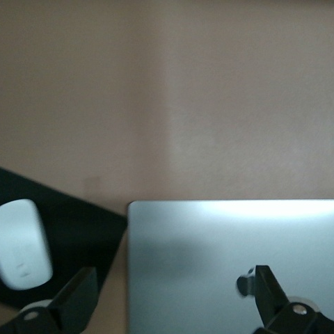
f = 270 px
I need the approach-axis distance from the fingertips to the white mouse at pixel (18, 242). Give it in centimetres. Roughly 15.9 cm.
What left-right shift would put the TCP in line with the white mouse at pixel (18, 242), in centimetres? 20.4 cm to the left.
